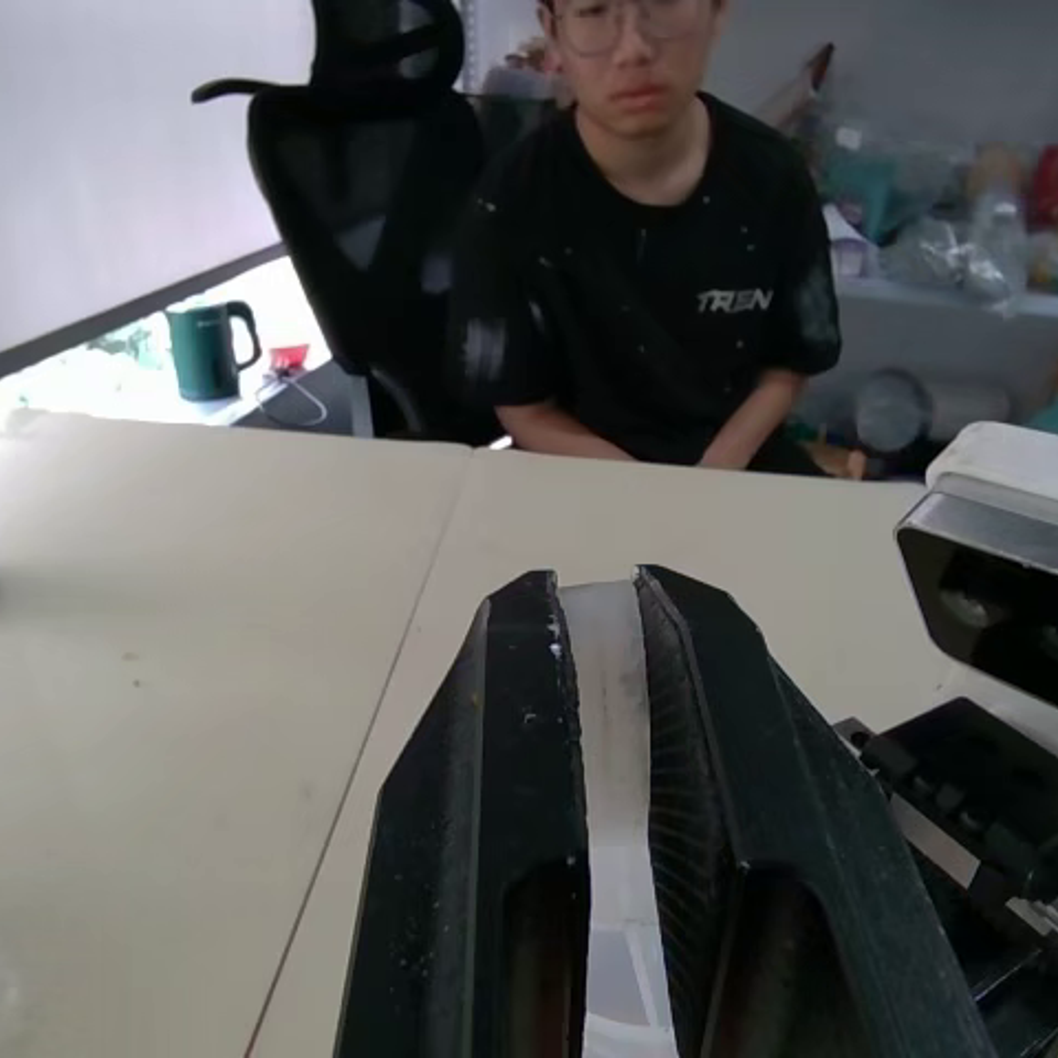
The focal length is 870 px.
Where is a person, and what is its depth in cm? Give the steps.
Position in the image: (653, 265)
Opposite edges: (457, 239), (827, 239)
Apparent size = 827 − 457 = 370 px
Actual size ≈ 38.9 cm
Distance from the camera = focal length × actual size / apparent size = 870 × 38.9 / 370 = 91.5 cm
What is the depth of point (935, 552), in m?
0.16
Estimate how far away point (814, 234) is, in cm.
90.4
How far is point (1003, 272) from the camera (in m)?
1.38
